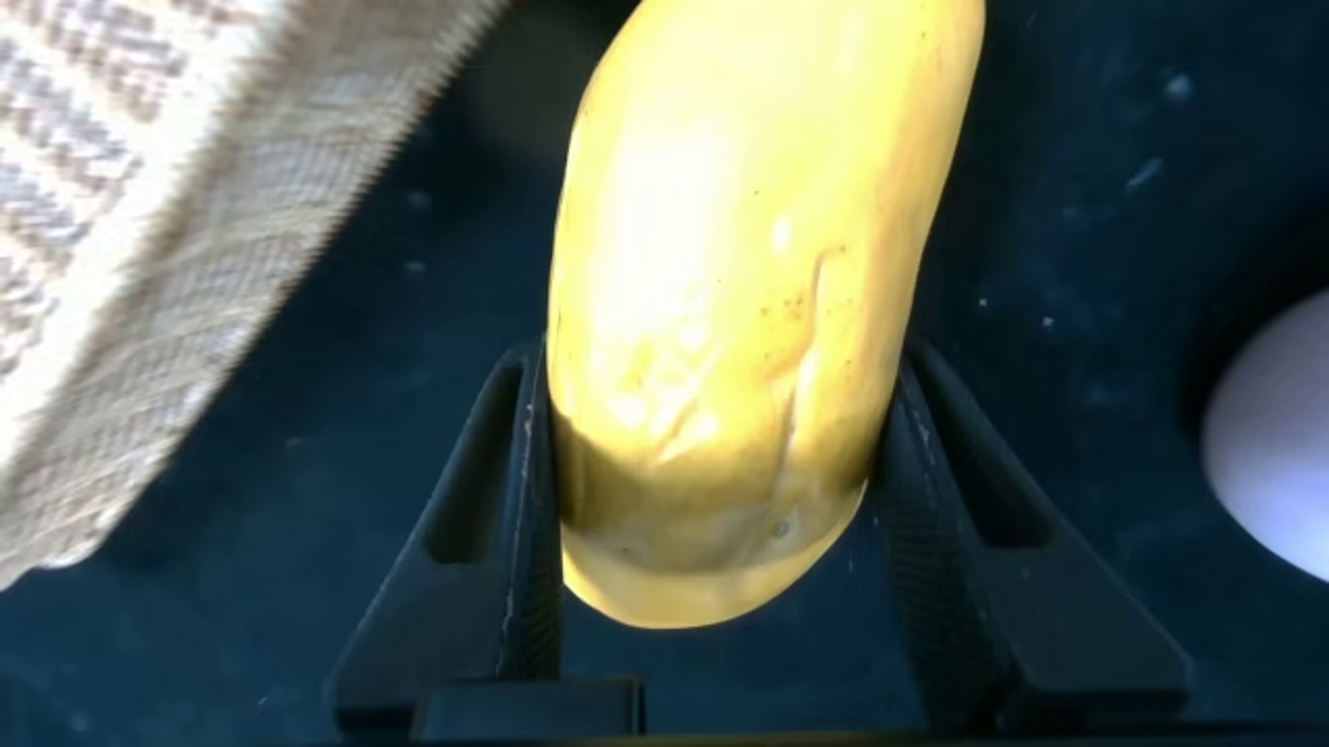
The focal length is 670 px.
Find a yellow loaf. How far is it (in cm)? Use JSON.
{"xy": [773, 113], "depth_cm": 8.0}
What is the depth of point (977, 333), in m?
0.154
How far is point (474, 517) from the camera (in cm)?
9.0
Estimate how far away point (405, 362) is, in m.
0.182
